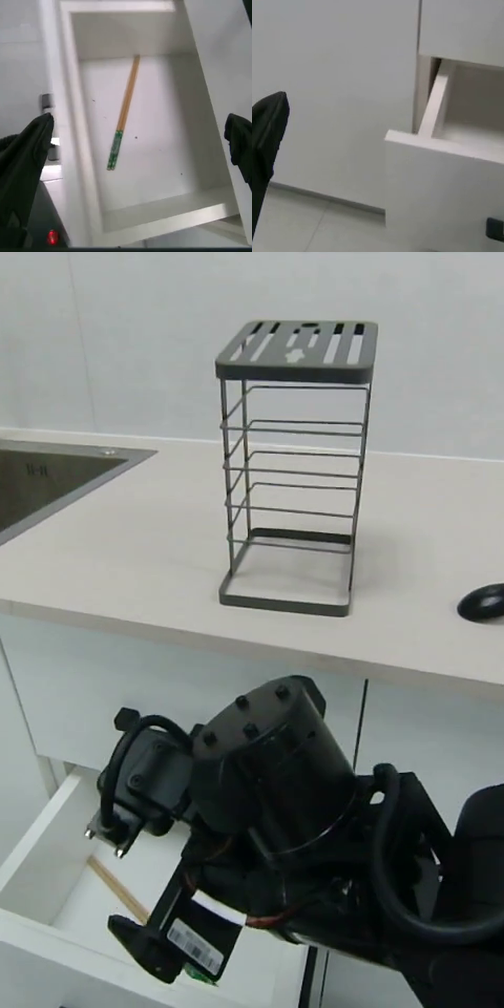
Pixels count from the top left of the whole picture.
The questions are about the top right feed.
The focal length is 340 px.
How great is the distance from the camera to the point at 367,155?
0.668m

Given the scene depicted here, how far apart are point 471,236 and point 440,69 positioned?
0.816ft

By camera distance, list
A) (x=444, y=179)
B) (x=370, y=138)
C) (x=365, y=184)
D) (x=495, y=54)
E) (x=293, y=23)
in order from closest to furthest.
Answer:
(x=444, y=179)
(x=495, y=54)
(x=293, y=23)
(x=370, y=138)
(x=365, y=184)

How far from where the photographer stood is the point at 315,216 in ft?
2.833

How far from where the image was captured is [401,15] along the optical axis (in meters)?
0.467

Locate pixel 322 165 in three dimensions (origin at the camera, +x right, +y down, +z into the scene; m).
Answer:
(-0.117, 0.084, 0.734)

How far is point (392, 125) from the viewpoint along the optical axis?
60.0cm

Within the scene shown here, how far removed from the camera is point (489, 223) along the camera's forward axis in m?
0.400

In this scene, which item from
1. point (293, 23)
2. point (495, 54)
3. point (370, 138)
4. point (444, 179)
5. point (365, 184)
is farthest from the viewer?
point (365, 184)

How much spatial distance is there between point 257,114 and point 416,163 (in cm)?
28.1

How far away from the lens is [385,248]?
0.801m

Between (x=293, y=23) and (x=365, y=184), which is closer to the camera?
(x=293, y=23)

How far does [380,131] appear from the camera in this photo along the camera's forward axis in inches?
24.31

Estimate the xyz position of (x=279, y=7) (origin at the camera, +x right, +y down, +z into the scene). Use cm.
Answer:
(-14.8, -17.9, 52.0)

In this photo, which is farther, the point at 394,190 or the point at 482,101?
the point at 482,101

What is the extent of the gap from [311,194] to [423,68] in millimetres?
527

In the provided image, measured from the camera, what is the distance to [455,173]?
1.216 ft

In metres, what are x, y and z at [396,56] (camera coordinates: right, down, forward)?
(0.029, -0.105, 0.510)

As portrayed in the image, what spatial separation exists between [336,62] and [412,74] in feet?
0.412

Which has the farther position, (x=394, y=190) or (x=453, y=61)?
(x=453, y=61)

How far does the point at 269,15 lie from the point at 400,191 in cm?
34.0

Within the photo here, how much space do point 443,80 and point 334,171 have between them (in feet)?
1.119

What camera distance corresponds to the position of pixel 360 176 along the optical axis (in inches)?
28.25
